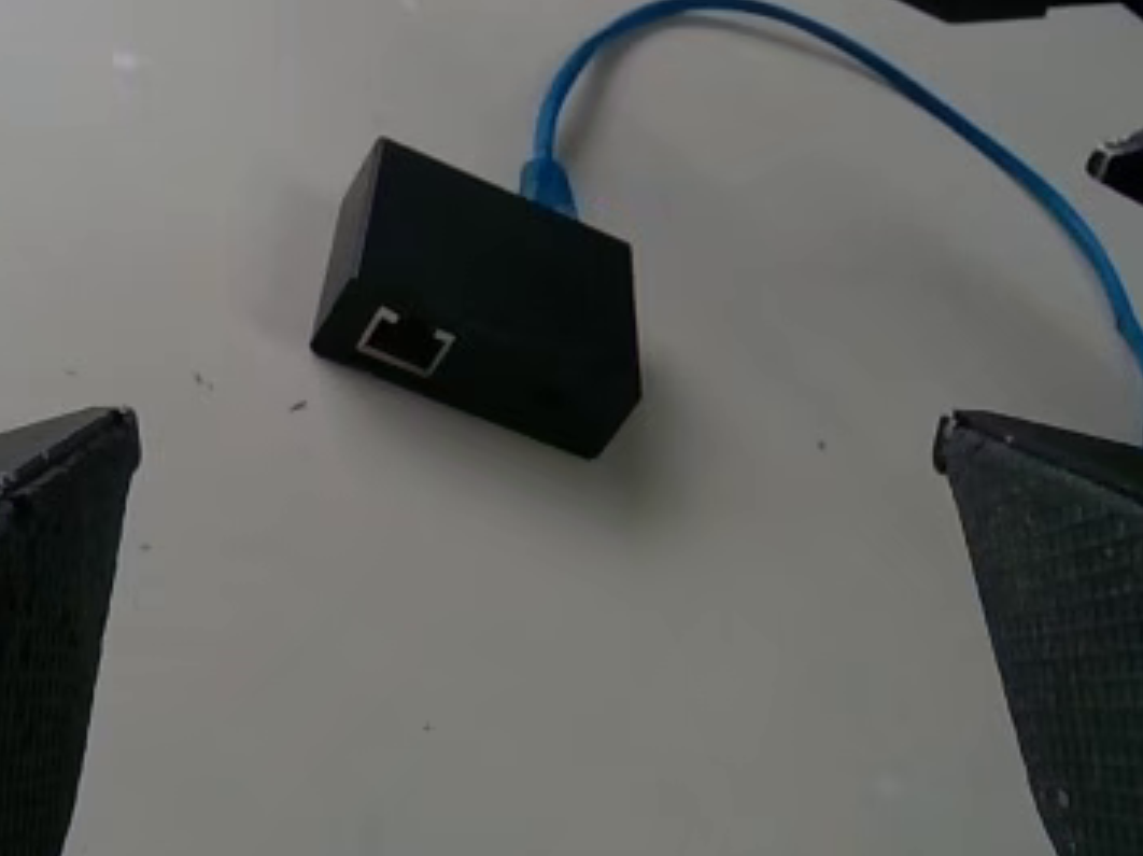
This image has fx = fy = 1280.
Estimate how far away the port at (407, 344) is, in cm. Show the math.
Actual size ≈ 1.4 cm
Endpoints: (367, 326), (444, 361)
Apparent size = √((444 − 367)² + (361 − 326)²) = 85 px
Distance from the camera = focal length × actual size ÷ apparent size = 1280 × 1.4 ÷ 85 = 21.1 cm
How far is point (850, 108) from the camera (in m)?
0.380
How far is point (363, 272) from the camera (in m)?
0.207
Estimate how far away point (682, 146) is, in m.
0.316
